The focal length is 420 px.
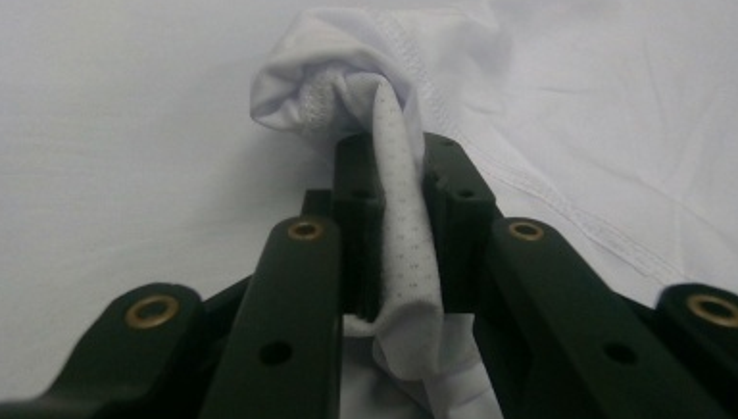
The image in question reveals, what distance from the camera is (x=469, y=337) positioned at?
0.276 ft

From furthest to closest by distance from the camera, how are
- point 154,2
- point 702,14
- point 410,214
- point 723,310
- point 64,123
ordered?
point 702,14 > point 154,2 > point 64,123 > point 410,214 > point 723,310

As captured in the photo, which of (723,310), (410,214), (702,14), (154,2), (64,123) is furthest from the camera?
(702,14)

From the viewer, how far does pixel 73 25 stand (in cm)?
11.6

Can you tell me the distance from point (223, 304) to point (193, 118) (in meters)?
0.06

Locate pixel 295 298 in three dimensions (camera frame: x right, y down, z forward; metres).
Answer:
(-0.010, 0.012, 0.058)

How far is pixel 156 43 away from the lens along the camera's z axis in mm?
118

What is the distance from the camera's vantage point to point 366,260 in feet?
0.25

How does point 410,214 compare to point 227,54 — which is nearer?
point 410,214

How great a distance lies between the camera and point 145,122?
0.11m

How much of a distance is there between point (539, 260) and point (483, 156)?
0.190 feet

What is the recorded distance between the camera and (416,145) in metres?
0.09

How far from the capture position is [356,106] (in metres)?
0.09

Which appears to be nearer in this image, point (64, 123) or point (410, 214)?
point (410, 214)

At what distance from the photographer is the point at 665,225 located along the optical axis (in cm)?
11.3

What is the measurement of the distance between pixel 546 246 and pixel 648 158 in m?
0.08

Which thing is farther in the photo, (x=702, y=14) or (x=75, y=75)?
(x=702, y=14)

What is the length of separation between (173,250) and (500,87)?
10.7 centimetres

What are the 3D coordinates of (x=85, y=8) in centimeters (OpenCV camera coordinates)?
(-8.2, -5.8, 11.9)

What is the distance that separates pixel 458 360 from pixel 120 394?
2.35 inches

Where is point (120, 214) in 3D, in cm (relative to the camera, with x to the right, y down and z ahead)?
(-5.8, 0.1, 9.6)

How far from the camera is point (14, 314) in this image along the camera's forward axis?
83mm

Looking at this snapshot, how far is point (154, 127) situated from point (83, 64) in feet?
0.09
